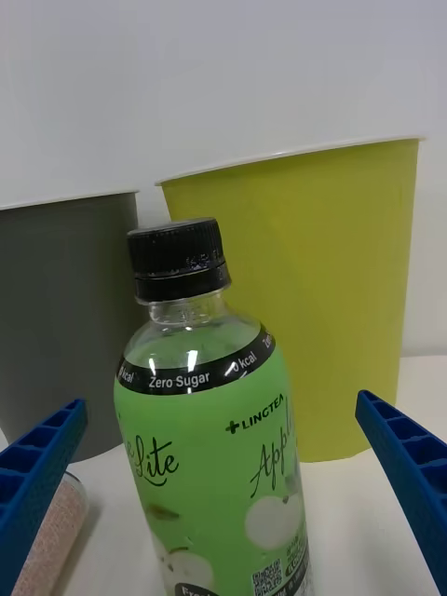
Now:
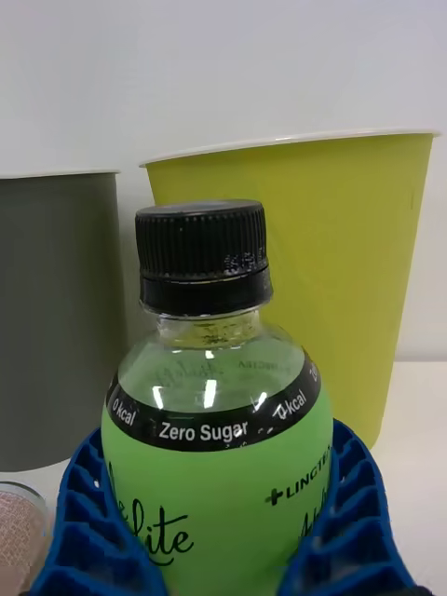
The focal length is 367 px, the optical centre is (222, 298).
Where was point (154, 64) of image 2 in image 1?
[166, 92]
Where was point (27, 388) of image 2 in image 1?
[64, 388]
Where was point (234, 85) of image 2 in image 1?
[240, 105]
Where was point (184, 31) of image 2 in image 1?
[192, 60]
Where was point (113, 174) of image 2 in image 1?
[132, 193]
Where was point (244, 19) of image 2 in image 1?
[246, 45]
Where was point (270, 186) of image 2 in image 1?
[268, 195]
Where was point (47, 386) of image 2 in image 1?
[81, 385]
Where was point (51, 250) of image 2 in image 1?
[82, 263]
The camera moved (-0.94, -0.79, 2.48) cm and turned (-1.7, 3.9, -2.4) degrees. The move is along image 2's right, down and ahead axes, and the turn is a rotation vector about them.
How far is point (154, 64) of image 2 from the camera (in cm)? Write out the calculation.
Same point in image 1: (166, 92)
Lens distortion: small
Without the rotation = (166, 92) rotated by (1.7, -3.9, 2.4) degrees = (148, 72)
Disparity in y = 72 - 64 = 8 px, too small to triangulate
Depth ≈ 34.0 cm
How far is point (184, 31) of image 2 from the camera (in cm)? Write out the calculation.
Same point in image 1: (192, 60)
Lens distortion: too large to triangulate
Depth ≈ 32.7 cm
